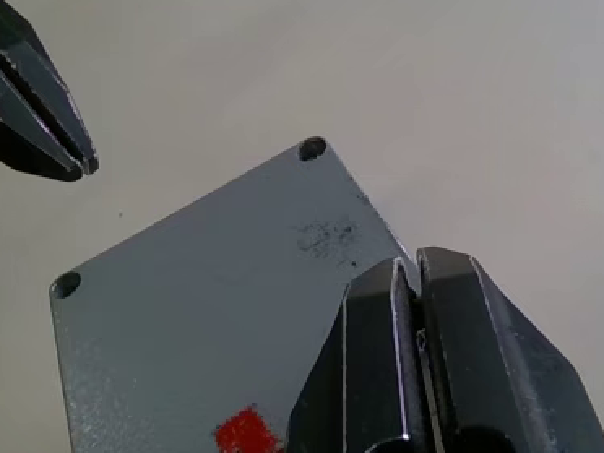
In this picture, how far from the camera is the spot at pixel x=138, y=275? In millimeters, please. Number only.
138
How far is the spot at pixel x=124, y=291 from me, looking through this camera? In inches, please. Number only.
5.3
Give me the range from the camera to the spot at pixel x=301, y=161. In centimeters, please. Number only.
15.1
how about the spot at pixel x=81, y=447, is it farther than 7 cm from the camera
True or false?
True
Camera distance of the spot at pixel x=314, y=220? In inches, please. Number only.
5.4
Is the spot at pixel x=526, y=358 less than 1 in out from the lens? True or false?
False
